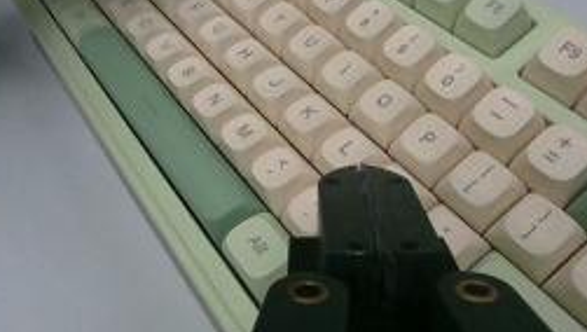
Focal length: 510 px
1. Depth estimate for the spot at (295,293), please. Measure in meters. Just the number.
0.069
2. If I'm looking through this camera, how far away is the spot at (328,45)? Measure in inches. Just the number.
6.8
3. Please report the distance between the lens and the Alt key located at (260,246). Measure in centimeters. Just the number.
14.0
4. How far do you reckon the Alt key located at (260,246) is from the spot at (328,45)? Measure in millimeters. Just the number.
73
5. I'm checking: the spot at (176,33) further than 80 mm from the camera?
Yep
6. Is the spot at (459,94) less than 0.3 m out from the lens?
Yep
